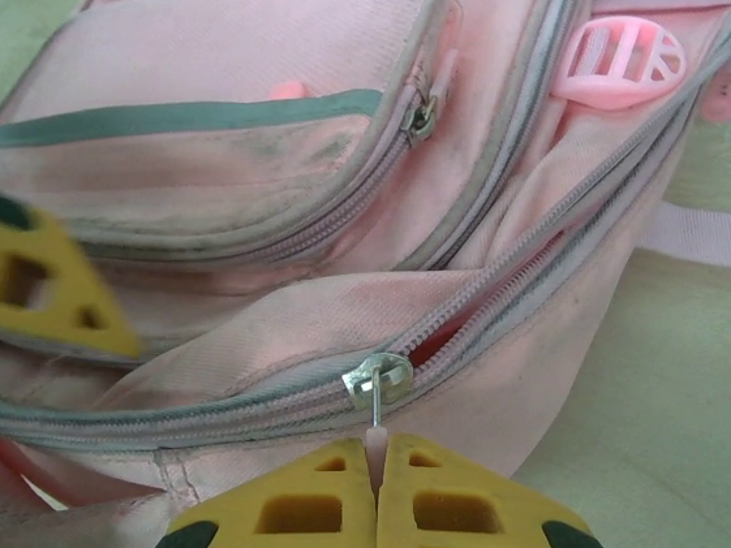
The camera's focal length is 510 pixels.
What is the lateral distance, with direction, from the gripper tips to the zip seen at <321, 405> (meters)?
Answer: 0.012 m to the left
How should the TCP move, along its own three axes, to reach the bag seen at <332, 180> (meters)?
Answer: 0.014 m to the left, 0.033 m up, 0.070 m forward
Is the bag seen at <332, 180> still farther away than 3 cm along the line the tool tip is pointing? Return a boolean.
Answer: True
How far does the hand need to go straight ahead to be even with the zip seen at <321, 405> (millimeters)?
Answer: 12 mm
